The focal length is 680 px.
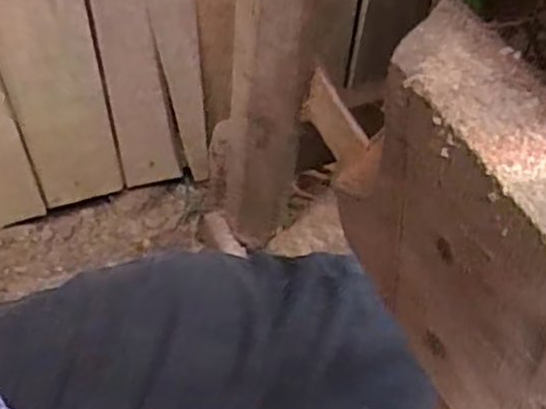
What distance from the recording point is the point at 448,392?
25.1cm

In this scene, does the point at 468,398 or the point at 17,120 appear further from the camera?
the point at 17,120

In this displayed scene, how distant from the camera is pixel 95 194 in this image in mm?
810

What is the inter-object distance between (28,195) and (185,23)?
0.254m

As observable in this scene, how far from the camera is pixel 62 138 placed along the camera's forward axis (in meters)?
0.712

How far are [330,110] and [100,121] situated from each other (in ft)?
1.051

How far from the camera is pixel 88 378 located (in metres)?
0.391

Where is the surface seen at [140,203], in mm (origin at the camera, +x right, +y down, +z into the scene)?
(-165, -1, 864)

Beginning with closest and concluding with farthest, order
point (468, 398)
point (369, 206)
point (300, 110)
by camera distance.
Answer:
point (468, 398), point (369, 206), point (300, 110)

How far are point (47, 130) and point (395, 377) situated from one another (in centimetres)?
41.6

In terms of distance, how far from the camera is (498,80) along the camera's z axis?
0.205m

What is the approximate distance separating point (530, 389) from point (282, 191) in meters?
0.425

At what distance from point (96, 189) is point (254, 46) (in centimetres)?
38.2

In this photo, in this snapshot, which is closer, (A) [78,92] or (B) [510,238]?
(B) [510,238]

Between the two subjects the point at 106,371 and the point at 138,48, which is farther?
the point at 138,48

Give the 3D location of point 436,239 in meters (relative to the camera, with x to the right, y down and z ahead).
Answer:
(0.055, 0.012, 0.225)

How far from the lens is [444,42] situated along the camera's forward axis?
0.742ft

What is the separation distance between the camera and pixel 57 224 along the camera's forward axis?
32.76 inches

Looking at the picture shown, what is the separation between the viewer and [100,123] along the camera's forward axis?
2.376 ft

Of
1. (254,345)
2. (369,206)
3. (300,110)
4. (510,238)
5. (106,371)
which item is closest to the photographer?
(510,238)

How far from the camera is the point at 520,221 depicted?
0.560 ft

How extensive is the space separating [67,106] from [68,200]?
148 millimetres

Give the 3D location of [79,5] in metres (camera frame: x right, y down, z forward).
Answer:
(-0.168, -0.174, 0.615)
